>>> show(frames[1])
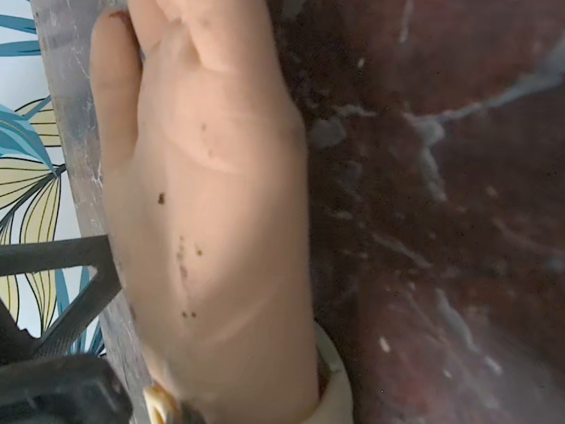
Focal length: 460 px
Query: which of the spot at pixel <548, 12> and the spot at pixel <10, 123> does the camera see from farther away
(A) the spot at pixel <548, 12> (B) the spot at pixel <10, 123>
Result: (B)
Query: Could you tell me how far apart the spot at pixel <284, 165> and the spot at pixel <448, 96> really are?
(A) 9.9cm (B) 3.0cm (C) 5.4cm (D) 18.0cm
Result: (B)
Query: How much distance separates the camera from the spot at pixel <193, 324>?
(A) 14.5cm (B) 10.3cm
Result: (B)
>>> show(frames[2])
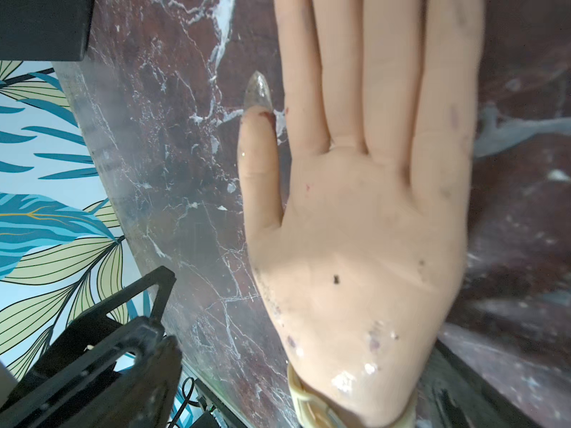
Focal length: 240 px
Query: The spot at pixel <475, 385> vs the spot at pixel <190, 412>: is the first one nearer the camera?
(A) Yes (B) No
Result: (A)
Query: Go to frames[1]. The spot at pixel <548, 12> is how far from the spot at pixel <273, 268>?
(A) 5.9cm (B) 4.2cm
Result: (A)
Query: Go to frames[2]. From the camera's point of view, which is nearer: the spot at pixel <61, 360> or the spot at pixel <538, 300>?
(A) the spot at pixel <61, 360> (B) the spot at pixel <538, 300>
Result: (B)
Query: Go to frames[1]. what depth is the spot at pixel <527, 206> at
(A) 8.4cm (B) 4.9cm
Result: (A)
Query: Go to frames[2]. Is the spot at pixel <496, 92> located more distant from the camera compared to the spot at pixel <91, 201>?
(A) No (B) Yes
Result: (A)
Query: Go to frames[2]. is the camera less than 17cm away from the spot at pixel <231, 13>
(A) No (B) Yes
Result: (B)
